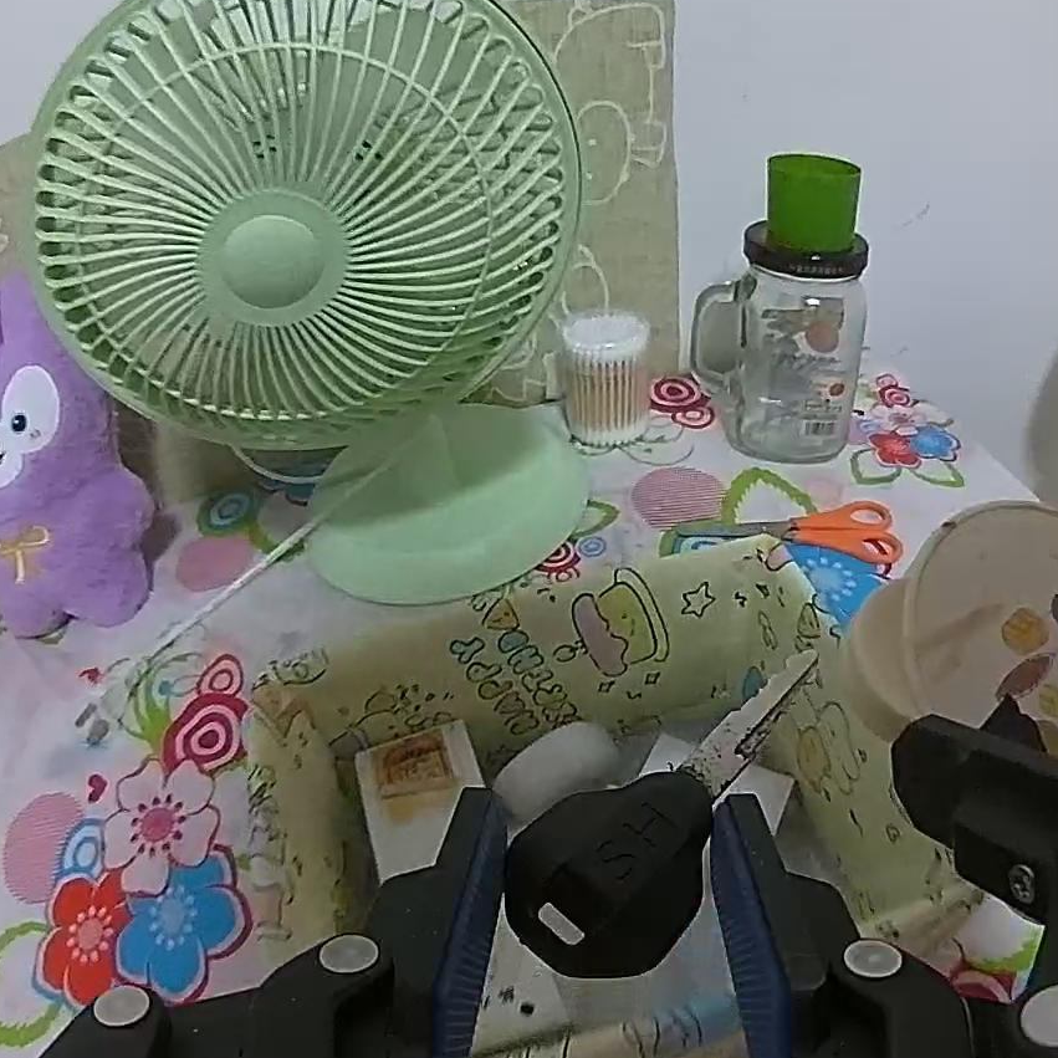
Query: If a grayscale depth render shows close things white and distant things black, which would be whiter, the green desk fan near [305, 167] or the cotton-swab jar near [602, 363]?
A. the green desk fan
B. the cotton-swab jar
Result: A. the green desk fan
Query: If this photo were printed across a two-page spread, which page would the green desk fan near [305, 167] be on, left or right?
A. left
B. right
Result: A. left
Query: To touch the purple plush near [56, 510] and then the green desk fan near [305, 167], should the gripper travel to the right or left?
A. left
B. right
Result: B. right
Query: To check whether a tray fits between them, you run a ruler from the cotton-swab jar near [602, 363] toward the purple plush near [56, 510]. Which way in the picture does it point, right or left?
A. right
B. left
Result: B. left
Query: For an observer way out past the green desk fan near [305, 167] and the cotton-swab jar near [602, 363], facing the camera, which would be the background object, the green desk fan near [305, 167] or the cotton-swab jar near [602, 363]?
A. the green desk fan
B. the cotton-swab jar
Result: A. the green desk fan
